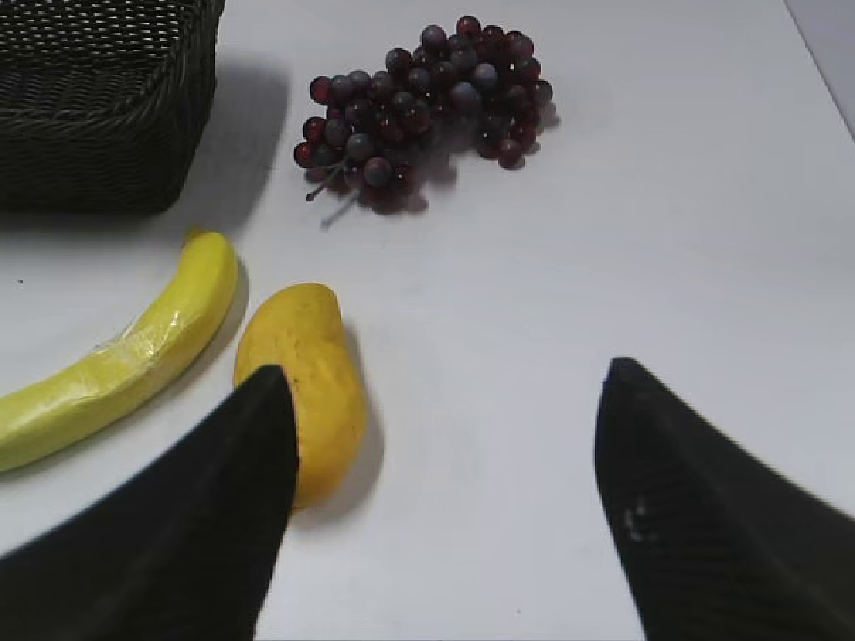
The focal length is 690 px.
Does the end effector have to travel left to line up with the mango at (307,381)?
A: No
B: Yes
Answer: B: Yes
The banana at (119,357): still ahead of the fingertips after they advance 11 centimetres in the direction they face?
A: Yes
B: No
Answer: A: Yes
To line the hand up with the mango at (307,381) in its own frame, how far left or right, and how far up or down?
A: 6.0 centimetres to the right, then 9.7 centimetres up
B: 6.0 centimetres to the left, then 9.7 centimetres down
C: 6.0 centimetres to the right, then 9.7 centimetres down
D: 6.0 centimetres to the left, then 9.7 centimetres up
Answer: B: 6.0 centimetres to the left, then 9.7 centimetres down
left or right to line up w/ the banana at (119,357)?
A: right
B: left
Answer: B: left
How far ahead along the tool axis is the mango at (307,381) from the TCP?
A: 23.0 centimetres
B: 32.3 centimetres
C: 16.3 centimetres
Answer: C: 16.3 centimetres
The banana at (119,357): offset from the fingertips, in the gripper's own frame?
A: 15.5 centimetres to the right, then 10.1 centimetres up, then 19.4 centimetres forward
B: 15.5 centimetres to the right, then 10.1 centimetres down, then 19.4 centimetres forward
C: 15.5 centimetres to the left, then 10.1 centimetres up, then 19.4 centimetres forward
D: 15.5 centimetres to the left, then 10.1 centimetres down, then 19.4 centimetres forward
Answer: D: 15.5 centimetres to the left, then 10.1 centimetres down, then 19.4 centimetres forward
